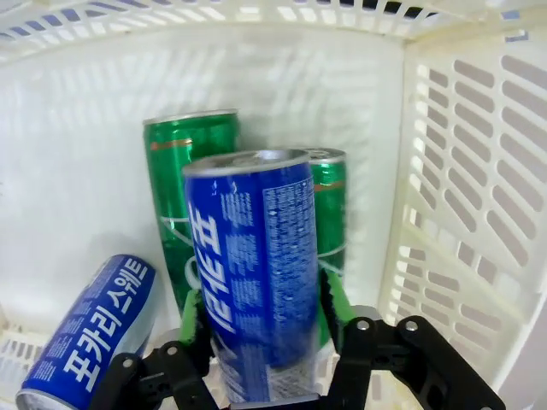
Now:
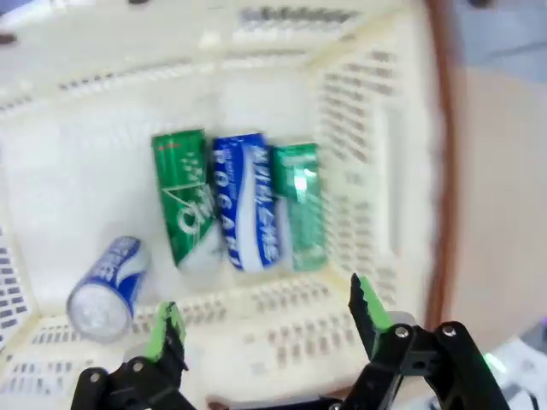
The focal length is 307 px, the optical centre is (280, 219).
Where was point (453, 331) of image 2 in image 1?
on the gripper
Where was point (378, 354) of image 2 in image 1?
on the gripper
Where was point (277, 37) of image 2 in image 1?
out of view
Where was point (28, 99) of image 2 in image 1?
out of view
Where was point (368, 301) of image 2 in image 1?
on the gripper
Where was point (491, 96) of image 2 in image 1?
out of view
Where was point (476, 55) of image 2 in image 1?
out of view
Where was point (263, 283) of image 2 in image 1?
hidden
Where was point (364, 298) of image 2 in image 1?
on the gripper
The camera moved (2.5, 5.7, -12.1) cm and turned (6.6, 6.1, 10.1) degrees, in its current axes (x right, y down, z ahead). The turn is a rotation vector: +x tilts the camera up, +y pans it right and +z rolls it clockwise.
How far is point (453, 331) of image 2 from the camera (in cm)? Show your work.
In image 1: it moves with the camera, so can't triangulate
Estimated depth ≈ 9.7 cm
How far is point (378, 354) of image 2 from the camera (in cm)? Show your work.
In image 1: it moves with the camera, so can't triangulate
Estimated depth ≈ 9.4 cm
